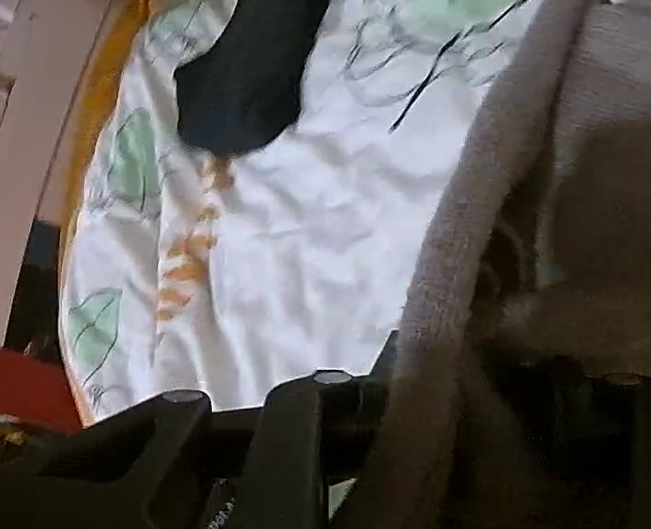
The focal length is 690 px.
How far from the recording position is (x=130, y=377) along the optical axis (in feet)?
2.531

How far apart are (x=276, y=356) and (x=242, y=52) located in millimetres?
361

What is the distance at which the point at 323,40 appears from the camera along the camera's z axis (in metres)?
0.658

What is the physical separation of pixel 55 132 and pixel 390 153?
858 millimetres

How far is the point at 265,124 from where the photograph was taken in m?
0.684

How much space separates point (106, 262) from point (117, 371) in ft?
0.533

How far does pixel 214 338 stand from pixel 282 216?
141 millimetres

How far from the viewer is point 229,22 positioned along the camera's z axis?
2.781 ft

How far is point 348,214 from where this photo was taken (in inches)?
20.77

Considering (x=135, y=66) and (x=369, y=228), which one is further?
(x=135, y=66)

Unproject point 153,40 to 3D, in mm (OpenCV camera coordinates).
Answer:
(-277, -334, 1004)

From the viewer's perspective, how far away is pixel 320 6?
2.233 ft

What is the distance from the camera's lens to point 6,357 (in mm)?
1109

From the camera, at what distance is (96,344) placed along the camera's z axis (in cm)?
85.0

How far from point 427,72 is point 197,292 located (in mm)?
369

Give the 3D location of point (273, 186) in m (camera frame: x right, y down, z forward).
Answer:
(-0.051, -0.075, 0.666)

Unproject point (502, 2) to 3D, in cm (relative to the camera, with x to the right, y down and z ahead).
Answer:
(11.5, -17.5, 42.5)

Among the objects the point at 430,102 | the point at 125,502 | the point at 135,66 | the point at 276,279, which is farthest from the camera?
the point at 135,66

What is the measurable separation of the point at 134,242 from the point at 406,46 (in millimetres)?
492

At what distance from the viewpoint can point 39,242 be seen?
113.9 cm

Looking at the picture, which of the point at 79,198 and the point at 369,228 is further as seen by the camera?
the point at 79,198

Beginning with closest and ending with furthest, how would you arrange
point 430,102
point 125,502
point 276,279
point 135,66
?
point 125,502 < point 430,102 < point 276,279 < point 135,66
